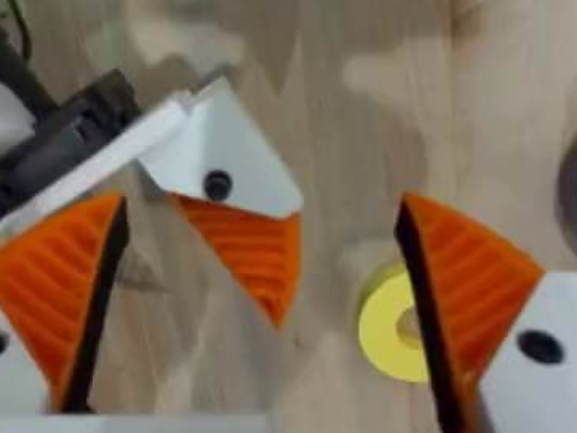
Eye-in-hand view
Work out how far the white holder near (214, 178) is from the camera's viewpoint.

21 centimetres

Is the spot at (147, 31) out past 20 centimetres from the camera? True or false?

true

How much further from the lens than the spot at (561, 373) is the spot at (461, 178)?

28 centimetres

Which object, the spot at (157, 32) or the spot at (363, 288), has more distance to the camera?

the spot at (363, 288)

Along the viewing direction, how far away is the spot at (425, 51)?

37 centimetres

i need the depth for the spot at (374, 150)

39 centimetres

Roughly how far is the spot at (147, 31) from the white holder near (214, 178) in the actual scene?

19 centimetres

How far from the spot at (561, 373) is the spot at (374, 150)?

28 centimetres

